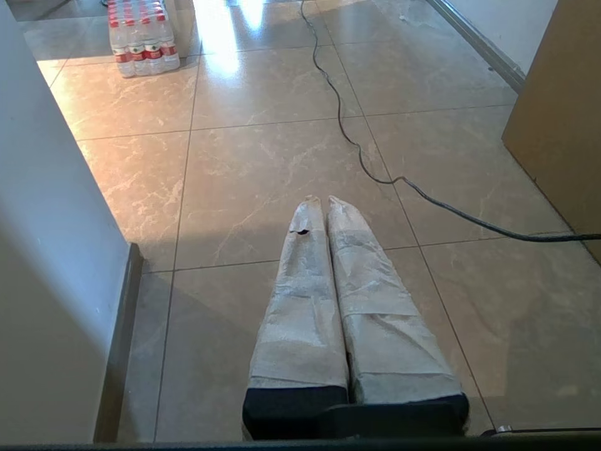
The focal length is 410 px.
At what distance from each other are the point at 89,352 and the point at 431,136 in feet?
3.797

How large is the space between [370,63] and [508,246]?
1043mm

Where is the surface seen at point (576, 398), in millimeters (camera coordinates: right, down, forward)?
(511, 320, 760)

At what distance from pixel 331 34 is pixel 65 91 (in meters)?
1.207

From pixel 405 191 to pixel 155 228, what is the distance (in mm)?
695

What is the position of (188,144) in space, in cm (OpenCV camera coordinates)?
(-37.2, -26.7, 134.2)

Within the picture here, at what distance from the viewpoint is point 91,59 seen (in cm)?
182.8

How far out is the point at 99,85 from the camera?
5.388 ft

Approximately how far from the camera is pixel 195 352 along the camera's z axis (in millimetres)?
827

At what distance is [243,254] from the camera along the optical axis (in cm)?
101.1

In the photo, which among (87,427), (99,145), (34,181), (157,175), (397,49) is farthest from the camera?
(397,49)

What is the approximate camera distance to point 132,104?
1532mm

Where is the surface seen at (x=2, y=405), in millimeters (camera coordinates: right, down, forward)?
(-342, 206, 450)

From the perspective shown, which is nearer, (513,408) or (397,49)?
(513,408)

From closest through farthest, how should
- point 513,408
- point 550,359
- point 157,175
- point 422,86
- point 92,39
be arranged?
point 513,408 < point 550,359 < point 157,175 < point 422,86 < point 92,39

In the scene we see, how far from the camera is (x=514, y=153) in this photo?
4.106 ft

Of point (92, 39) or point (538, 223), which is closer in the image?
point (538, 223)

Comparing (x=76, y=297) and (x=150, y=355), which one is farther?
(x=150, y=355)

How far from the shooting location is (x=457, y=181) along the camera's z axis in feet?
3.927

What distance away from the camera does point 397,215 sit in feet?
3.609

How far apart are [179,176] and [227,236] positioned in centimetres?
30.4

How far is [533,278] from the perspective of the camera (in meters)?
0.953

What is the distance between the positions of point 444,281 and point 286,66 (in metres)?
1.192
